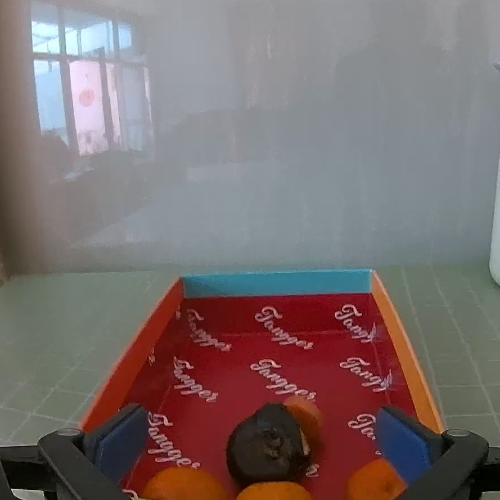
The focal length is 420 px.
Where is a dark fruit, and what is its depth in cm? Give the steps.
Position in the image: (270, 450)
Endpoints: (226, 449), (307, 439)
Span in pixels = √((307 − 226)² + (449 − 439)²) = 82 px
Actual span ≈ 4.4 cm
Distance from the camera = focal length × actual span / span in pixels = 420 × 4.4 / 82 = 22.5 cm
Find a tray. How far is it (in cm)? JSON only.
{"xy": [407, 348], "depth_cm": 23.0}
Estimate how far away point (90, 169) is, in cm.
54.3
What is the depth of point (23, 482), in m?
0.08
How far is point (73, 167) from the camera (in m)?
0.55
